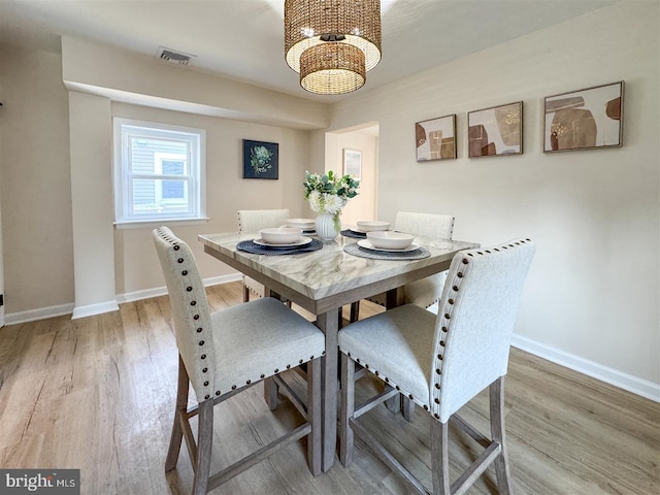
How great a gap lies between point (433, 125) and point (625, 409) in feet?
8.00

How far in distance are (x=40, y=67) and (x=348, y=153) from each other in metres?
3.51

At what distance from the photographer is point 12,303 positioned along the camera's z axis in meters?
2.71

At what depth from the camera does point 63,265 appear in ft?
9.59

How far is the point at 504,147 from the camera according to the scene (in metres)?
2.38

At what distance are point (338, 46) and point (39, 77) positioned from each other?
272 cm

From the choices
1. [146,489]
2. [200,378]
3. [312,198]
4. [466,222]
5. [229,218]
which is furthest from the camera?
[229,218]

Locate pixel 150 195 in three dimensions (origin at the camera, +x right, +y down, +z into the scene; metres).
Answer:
(-1.97, -0.57, 3.36)

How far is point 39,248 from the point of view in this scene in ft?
9.18

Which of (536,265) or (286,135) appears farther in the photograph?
(286,135)

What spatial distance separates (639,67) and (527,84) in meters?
0.61

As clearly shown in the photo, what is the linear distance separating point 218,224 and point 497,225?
3030 millimetres

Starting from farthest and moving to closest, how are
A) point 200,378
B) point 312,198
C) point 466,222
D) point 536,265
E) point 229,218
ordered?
point 229,218 > point 466,222 > point 536,265 > point 312,198 > point 200,378

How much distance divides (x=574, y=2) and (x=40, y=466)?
3.67 metres

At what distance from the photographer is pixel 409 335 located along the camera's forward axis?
4.03ft

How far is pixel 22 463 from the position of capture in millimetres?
1301

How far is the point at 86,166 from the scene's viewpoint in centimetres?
274

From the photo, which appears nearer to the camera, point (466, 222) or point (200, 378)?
point (200, 378)

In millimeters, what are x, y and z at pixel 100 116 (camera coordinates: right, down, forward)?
(-2075, -1189, 2777)

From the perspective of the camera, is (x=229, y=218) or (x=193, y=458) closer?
(x=193, y=458)

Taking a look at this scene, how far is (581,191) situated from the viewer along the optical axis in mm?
2057

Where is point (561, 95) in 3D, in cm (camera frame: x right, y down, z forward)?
(155, -102, 206)

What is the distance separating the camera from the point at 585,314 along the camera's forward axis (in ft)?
6.87
